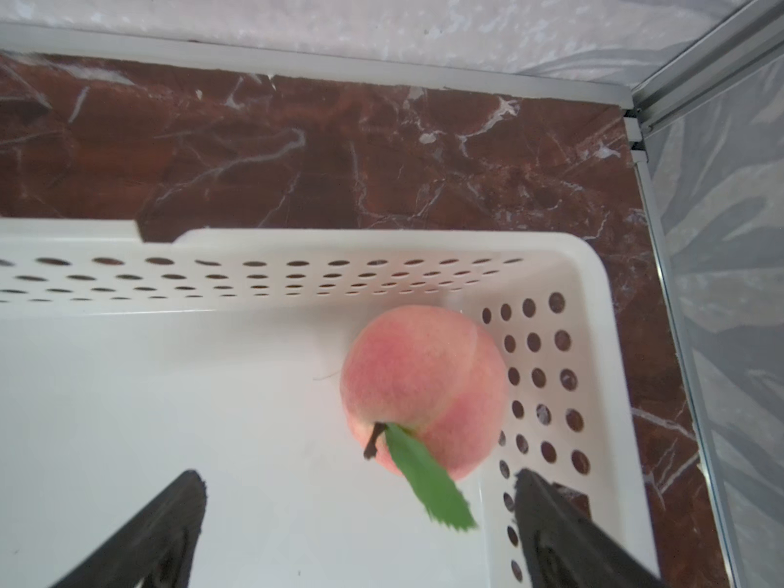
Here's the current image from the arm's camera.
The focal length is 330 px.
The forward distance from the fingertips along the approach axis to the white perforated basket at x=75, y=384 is two inches.
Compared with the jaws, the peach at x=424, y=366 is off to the right.
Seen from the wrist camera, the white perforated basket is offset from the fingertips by five inches left.
